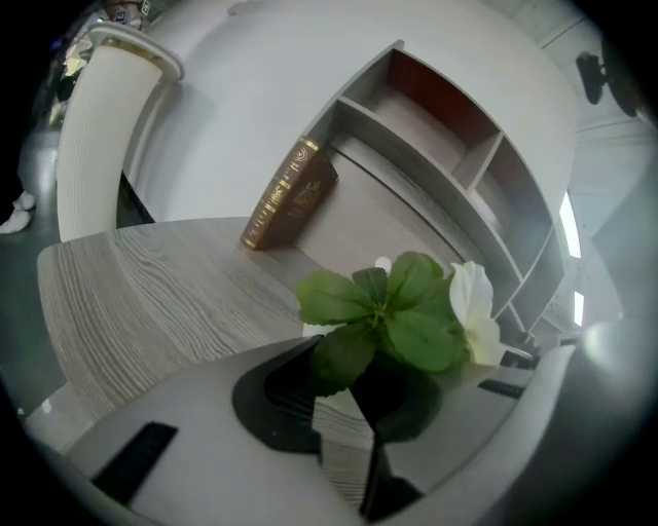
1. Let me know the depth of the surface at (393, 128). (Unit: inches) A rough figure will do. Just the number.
8
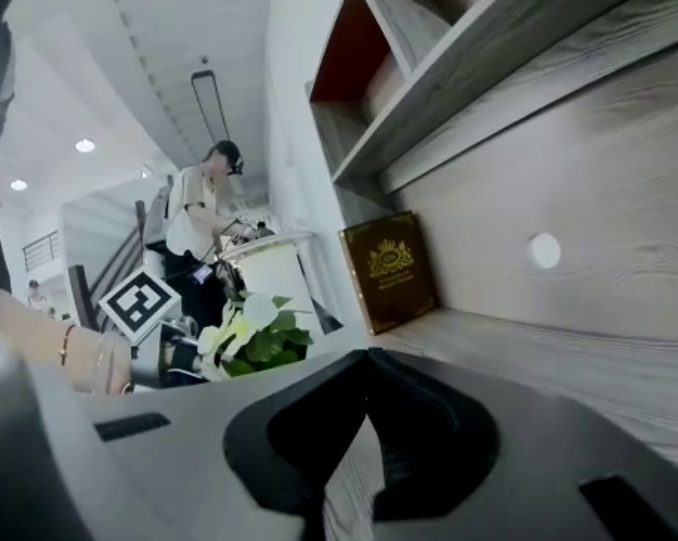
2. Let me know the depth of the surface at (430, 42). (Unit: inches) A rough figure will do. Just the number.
7
